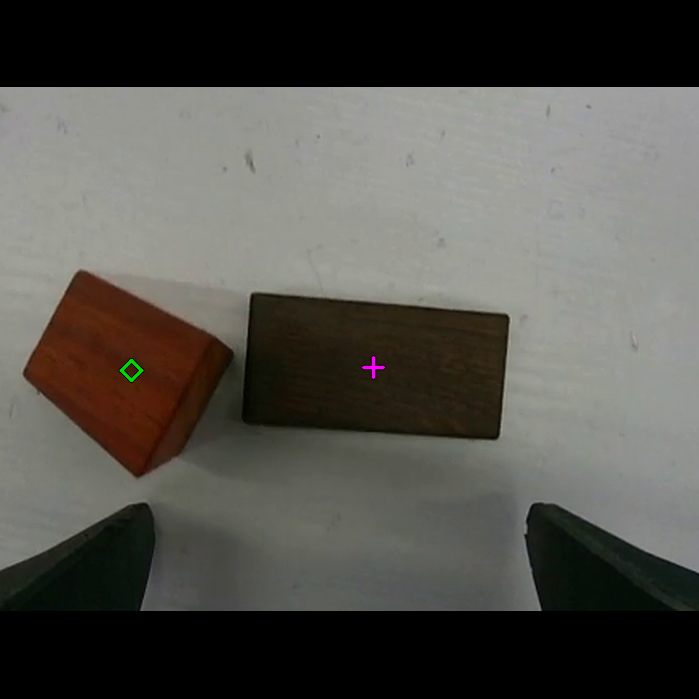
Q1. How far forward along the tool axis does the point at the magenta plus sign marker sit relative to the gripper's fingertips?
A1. 0.8 inches

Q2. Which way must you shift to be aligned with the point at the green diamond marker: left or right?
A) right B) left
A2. B

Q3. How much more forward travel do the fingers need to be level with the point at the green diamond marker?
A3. 0.2 inches

